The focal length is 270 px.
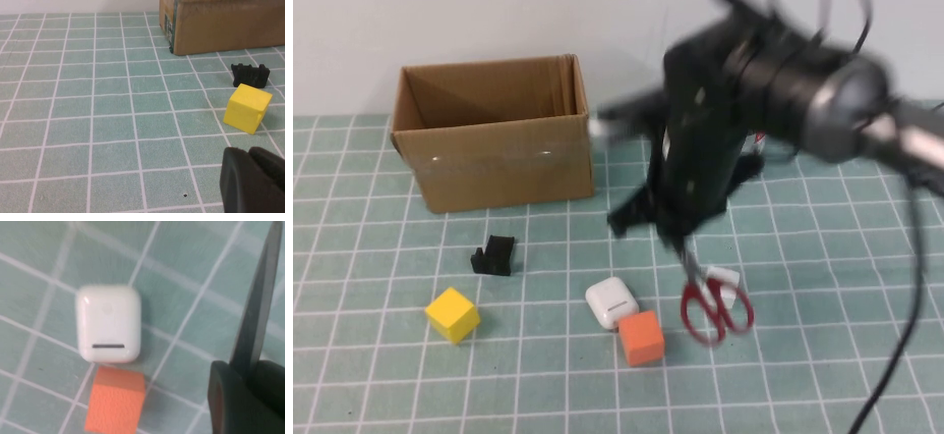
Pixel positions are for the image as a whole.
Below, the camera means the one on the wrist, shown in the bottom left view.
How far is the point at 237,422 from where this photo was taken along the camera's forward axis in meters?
0.070

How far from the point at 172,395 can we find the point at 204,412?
0.032 meters

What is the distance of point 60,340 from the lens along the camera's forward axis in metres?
0.212

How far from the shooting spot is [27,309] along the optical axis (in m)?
0.204

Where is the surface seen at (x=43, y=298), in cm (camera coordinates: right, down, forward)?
(-7.2, -2.4, 20.2)

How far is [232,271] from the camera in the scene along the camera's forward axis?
20.3 centimetres

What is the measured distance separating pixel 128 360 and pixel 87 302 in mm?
52

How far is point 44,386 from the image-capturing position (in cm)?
22.2

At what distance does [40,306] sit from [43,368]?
51 millimetres

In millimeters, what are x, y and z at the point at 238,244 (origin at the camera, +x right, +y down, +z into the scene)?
(73, -63, 198)

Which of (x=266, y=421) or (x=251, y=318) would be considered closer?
(x=266, y=421)

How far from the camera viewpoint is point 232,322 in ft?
0.702

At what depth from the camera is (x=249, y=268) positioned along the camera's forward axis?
0.204 m

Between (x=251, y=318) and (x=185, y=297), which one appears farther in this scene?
(x=185, y=297)

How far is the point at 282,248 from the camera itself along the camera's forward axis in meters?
0.201

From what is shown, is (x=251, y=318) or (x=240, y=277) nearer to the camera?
(x=251, y=318)

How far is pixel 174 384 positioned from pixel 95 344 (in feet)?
0.255
